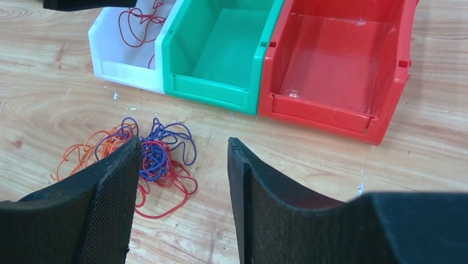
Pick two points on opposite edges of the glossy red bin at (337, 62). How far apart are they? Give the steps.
True size ≈ 12.2 cm
Opposite edges: (276, 23), (409, 57)
Size in pixels = √((409 − 276)² + (57 − 23)²) = 137 px
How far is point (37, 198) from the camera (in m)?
0.07
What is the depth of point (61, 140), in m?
0.42
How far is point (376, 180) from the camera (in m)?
0.28
